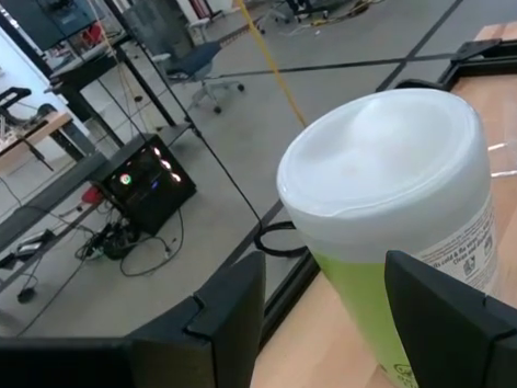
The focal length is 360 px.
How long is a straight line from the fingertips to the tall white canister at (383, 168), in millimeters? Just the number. 70
